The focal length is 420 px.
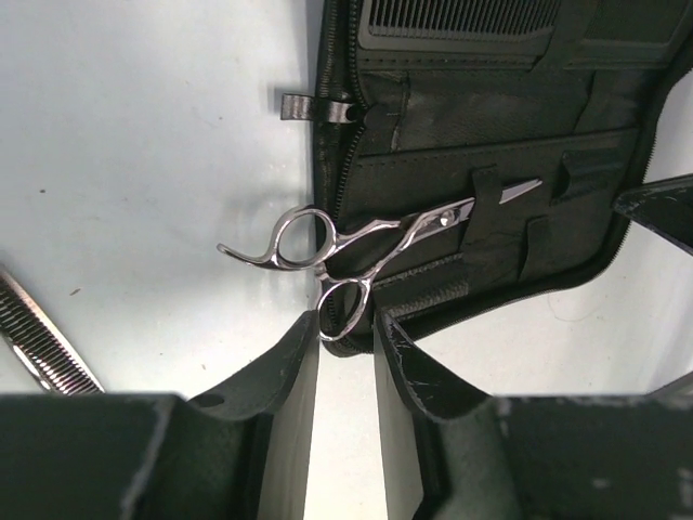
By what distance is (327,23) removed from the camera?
0.13 m

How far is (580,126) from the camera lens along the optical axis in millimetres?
215

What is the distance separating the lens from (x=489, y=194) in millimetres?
192

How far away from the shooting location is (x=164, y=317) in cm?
14.8

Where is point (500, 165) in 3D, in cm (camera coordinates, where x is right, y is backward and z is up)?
(6.9, -19.3, 4.5)

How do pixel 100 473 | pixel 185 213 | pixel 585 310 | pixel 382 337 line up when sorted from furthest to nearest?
pixel 585 310 > pixel 185 213 > pixel 382 337 > pixel 100 473

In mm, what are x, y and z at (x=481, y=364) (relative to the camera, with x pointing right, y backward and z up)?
(83, -269, -64)

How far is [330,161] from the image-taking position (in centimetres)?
15.1

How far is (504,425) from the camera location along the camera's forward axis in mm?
36

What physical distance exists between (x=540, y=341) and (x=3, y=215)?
30.1cm

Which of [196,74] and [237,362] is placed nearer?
[196,74]

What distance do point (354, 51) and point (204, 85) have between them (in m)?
0.05

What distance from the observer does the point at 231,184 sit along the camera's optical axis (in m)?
0.14

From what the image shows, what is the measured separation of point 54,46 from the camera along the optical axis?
0.349 ft

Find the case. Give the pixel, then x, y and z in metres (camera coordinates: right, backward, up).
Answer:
(488,119), at (0.059, -0.180, 0.061)

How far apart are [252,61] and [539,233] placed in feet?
0.56

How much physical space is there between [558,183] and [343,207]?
5.21 inches

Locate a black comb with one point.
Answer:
(465, 16)

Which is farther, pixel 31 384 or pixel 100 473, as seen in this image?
pixel 31 384
